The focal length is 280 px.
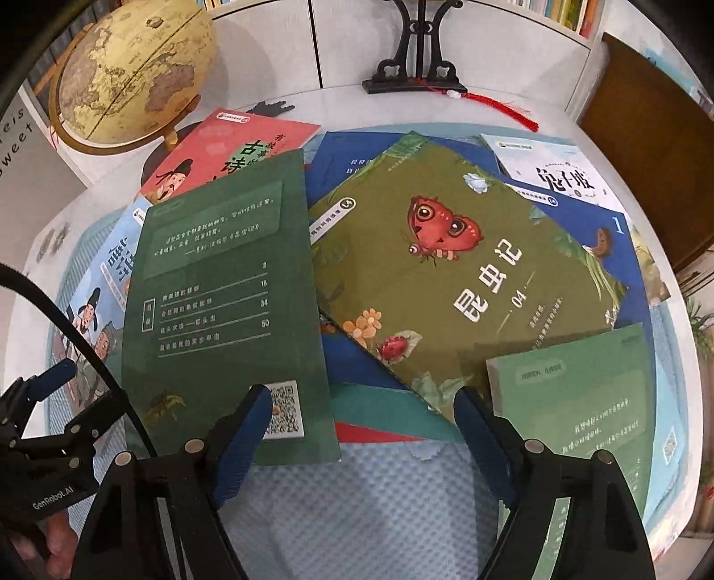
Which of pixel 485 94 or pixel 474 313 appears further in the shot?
pixel 485 94

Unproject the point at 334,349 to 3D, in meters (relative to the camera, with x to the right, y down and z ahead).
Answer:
(-0.014, 0.018, 0.149)

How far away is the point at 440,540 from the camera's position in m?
0.117

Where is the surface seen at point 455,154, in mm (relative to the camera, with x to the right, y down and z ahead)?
(78, -130, 187)

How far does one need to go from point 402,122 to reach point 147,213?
291 millimetres

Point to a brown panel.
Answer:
(646, 147)

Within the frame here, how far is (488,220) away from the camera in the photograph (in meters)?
0.166

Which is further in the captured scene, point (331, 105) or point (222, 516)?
point (331, 105)

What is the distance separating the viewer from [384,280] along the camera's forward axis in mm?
157

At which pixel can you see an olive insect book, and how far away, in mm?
(446, 277), 155 mm

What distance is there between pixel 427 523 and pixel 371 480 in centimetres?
4.5

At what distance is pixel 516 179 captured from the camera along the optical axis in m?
0.203

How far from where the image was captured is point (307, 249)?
6.29 inches

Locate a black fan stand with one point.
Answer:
[414,62]

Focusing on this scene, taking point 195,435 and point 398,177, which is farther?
point 398,177

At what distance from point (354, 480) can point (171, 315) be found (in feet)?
0.523

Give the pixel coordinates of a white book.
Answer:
(557, 178)

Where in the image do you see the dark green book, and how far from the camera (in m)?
(222, 304), 0.157 m

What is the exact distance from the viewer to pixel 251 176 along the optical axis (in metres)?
0.190

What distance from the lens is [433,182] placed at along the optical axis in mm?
179

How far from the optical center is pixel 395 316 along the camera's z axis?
15.1cm

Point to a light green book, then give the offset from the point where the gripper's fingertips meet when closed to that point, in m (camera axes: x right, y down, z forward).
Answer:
[580, 401], offset (0.130, 0.015, -0.010)

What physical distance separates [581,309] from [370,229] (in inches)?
6.08
